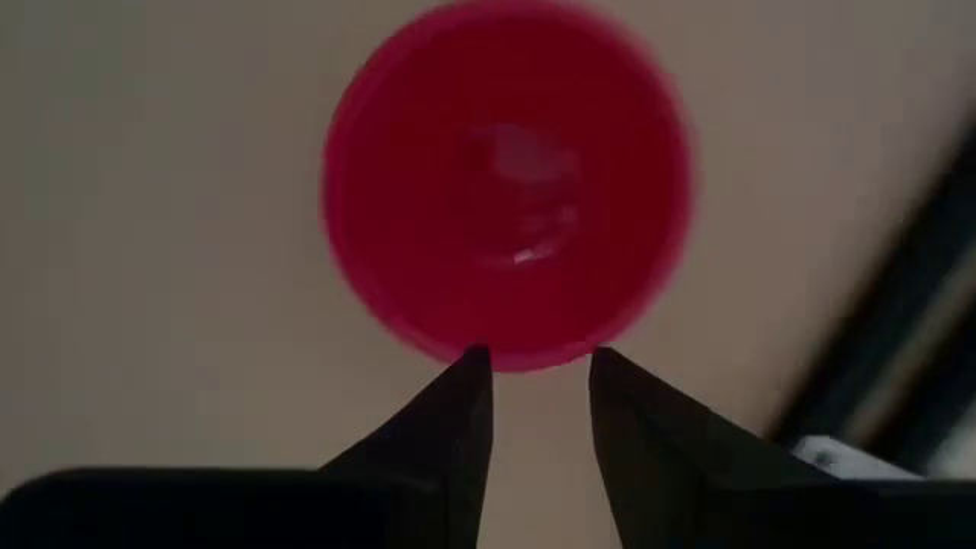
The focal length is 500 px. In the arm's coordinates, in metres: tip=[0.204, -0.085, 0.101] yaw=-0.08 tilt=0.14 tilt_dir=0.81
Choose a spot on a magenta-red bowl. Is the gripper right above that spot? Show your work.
Magenta-red bowl: pixel (508, 206)
Where the gripper would land: (499, 273)
Error right in the image: about 0.004 m
Error up in the image: about 0.024 m
Image right, in the arm's axes = (cos(yaw), sin(yaw)) = (cos(-0.08), sin(-0.08)) = (0.997, -0.080)
Image up, in the arm's axes = (-sin(yaw), cos(yaw)) = (0.080, 0.997)
Move = error right * image right + error up * image up = 0.004 * (0.997, -0.080) + 0.024 * (0.080, 0.997) = (0.006, 0.024) m
Goal = tip + move = (0.204, -0.085) + (0.006, 0.024) = (0.210, -0.061) m
Length of the move = sqrt(0.006^2 + 0.024^2) = 0.025 m
Lined up (within 0.02 m)? 0.025 >= 0.02, so no
